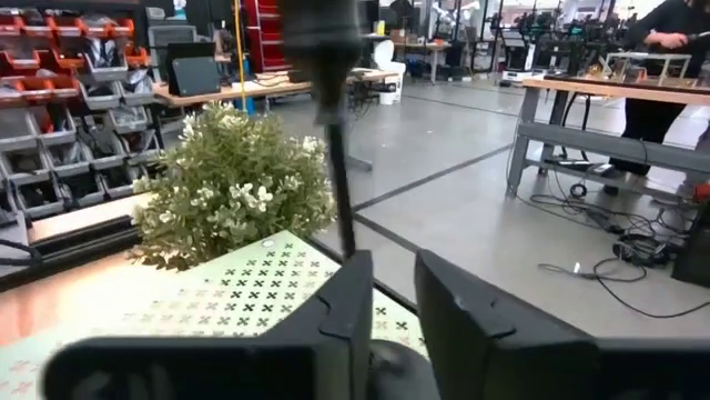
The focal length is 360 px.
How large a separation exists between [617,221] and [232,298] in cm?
255.1

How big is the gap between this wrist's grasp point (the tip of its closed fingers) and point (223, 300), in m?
0.150

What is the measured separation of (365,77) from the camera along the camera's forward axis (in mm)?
2704

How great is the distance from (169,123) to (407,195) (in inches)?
96.28

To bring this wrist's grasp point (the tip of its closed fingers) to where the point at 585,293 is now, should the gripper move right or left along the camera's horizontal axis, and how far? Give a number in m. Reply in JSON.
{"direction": "right", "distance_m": 1.043}

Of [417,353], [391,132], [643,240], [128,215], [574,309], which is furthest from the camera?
[391,132]

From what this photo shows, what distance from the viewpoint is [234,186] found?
0.296 metres

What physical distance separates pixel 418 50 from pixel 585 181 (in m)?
4.040

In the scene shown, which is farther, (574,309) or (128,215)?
(574,309)

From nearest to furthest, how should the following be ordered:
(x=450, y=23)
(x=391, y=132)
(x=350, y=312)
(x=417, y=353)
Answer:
1. (x=350, y=312)
2. (x=417, y=353)
3. (x=391, y=132)
4. (x=450, y=23)

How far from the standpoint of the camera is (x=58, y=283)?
0.439 metres

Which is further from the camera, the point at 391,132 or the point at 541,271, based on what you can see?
the point at 391,132

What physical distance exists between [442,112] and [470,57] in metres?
1.889

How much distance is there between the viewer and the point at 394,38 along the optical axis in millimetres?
5450

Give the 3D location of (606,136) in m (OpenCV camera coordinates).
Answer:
(1.440, -0.378, 2.044)

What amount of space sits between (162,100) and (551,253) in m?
2.210

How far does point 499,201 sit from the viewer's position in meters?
2.455

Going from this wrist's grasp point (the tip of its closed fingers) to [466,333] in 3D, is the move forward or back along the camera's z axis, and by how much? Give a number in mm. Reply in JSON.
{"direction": "back", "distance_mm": 42}

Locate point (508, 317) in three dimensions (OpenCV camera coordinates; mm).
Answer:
(27, 21, 64)

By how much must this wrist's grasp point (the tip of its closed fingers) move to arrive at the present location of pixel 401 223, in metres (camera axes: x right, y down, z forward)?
(0.263, 0.117, 2.092)

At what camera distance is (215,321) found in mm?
204

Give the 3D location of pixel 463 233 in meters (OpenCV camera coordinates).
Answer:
(0.625, 0.188, 2.094)

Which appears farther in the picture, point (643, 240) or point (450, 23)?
point (450, 23)

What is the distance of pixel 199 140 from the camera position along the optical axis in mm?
299

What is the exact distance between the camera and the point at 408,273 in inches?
69.86

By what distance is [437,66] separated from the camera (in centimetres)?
595.4

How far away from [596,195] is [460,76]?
4.149m
